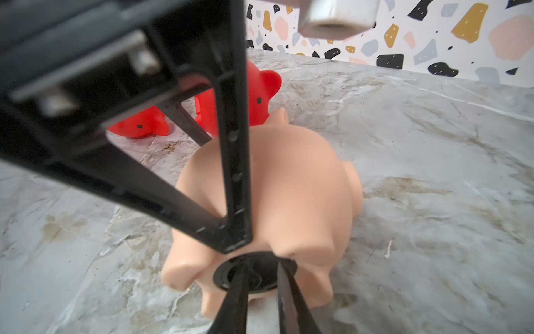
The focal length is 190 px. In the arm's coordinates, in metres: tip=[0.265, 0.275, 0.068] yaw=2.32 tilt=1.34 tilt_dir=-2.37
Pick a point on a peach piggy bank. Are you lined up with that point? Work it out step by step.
Peach piggy bank: at (306, 187)
Where the gripper would land, going straight down: (264, 272)
Error right in the picture ≈ 0.022 m
Error up in the picture ≈ 0.018 m
Picture right, in the arm's axes = (cos(yaw), sin(yaw)) = (cos(2.32), sin(2.32)) = (-0.681, 0.732)
Picture up, in the arm's axes = (-sin(yaw), cos(yaw)) = (-0.732, -0.681)
Move = error right × picture right + error up × picture up = 0.022 × (-0.681, 0.732) + 0.018 × (-0.732, -0.681) = (-0.028, 0.004) m
New position = tip + move = (0.265, 0.275) + (-0.028, 0.004) = (0.237, 0.279) m
Length of the move = √((-0.028)² + 0.004²) = 0.028 m
Lined up (within 0.02 m)? 0.028 ≥ 0.02, so no
